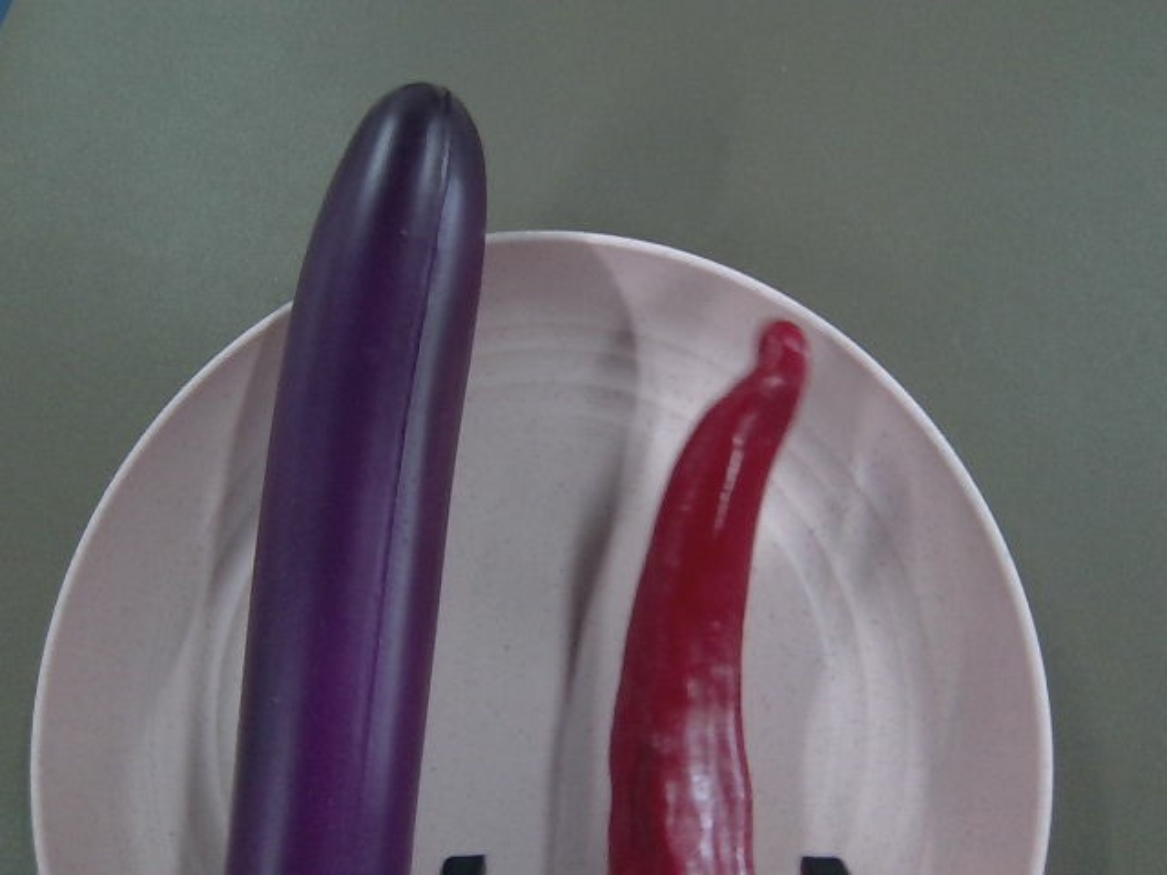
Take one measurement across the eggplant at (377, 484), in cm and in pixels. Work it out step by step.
True span ≈ 3.7 cm
Edge pixels: (266, 471), (449, 494)
Span in pixels = √((449 - 266)² + (494 - 471)²) = 184 px
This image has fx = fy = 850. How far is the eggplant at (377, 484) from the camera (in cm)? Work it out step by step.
Depth = focal length × true span / span in pixels = 850 × 3.7 / 184 = 17.1 cm
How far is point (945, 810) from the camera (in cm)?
19.5
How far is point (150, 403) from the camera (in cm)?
24.9
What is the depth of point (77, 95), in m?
0.277
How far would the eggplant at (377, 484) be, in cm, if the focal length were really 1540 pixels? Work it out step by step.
Depth = focal length × true span / span in pixels = 1540 × 3.7 / 184 = 31.0 cm
